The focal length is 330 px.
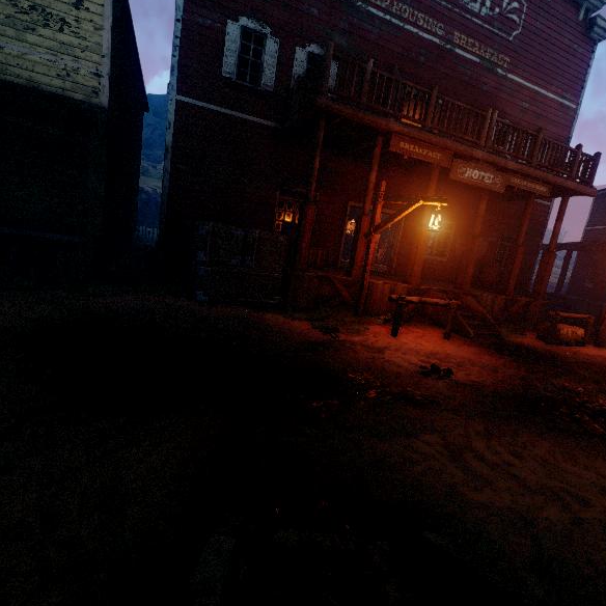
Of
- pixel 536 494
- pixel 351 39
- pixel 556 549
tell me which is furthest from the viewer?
pixel 351 39

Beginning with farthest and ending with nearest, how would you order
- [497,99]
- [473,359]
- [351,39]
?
[497,99] → [351,39] → [473,359]

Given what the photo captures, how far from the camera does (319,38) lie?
9.89 m

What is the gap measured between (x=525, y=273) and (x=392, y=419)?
15190 mm

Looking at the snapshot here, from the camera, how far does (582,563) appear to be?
2.17 m

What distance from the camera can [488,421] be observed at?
13.0 feet

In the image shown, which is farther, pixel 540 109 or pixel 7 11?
pixel 540 109

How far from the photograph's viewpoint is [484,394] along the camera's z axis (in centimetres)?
481

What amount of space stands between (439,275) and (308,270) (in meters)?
7.12

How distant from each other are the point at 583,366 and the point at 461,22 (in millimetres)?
11796

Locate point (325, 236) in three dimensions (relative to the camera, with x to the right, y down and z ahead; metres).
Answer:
(0.76, -2.31, 11.40)

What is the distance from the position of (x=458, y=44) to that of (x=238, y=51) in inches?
310

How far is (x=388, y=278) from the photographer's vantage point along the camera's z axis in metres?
10.8

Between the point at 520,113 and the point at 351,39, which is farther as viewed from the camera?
the point at 520,113

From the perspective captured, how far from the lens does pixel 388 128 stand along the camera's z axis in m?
7.82

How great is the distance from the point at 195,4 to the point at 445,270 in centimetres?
1193

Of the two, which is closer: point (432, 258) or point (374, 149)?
point (374, 149)

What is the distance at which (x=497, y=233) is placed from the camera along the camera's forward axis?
1427 cm

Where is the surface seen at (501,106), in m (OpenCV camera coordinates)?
(7.62, -7.57, 12.83)

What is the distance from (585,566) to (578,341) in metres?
9.57

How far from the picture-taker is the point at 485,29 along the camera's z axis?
11859 millimetres

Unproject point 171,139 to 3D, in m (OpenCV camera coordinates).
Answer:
(-3.62, -4.51, 9.05)

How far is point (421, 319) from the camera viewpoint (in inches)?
390
